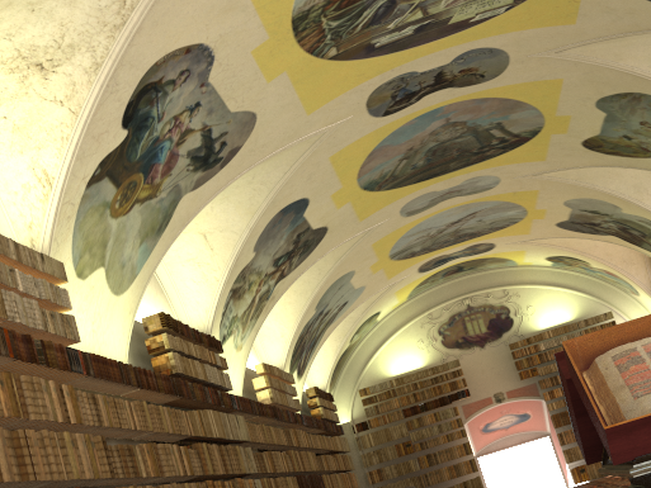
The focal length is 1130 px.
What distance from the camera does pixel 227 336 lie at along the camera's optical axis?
848 inches

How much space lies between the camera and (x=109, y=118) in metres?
12.6

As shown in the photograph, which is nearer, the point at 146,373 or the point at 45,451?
the point at 45,451

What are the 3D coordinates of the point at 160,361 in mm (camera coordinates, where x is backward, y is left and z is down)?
(-16082, 2372, 1697)

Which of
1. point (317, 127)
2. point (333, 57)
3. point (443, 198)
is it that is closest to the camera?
point (333, 57)

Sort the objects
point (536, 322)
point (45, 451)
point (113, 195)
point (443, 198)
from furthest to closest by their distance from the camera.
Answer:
1. point (536, 322)
2. point (443, 198)
3. point (113, 195)
4. point (45, 451)

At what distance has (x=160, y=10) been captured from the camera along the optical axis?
466 inches

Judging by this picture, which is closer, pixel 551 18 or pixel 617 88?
pixel 551 18

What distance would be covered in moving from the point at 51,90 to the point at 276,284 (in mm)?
11985

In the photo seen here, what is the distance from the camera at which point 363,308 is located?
34.3m

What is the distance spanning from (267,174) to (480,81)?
12.8 feet

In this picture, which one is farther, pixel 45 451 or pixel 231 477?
pixel 231 477

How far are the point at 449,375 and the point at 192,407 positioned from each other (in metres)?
19.9

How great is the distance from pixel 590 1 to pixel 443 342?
2205 cm

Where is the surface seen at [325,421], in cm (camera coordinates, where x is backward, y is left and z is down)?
(-3121, 0, 494)

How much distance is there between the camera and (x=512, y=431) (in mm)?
38670

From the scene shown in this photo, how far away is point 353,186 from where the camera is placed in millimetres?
22121

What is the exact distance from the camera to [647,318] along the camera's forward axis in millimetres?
6555

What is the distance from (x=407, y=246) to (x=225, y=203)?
11.6 m

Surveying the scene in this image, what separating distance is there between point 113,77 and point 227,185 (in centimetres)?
521

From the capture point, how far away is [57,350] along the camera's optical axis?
11309 millimetres

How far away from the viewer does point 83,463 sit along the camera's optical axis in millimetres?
10960

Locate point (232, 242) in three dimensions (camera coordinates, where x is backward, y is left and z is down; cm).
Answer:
(-1967, 162, -2)
